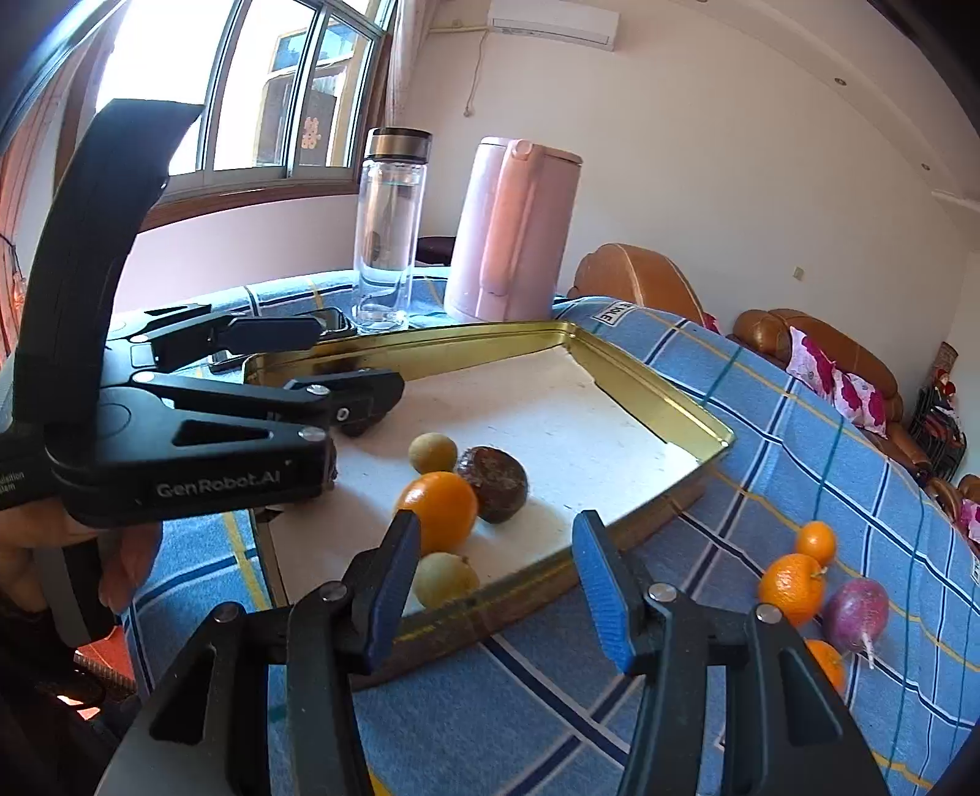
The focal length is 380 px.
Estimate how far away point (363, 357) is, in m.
0.252
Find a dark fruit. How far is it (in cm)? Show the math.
Location: (498, 479)
Edge pixels: (477, 446), (513, 515)
Size in pixels = sqrt((513 - 477)^2 + (515 - 446)^2) = 78 px
Actual size: about 4.0 cm
Distance from the camera = focal length * actual size / size in pixels = 380 * 4.0 / 78 = 19.5 cm
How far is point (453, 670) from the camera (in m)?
0.129
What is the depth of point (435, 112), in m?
1.805
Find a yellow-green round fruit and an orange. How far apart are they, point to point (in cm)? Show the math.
Yellow-green round fruit: pixel (430, 452), depth: about 20.1 cm
Orange: pixel (440, 498), depth: about 15.9 cm
Difference in the image plane: about 2.0 cm
Depth difference = 20.1 - 15.9 = 4.2 cm
Distance = sqrt(difference in the image plane^2 + depth difference^2) = sqrt(2.0^2 + 4.2^2) = 4.7 cm
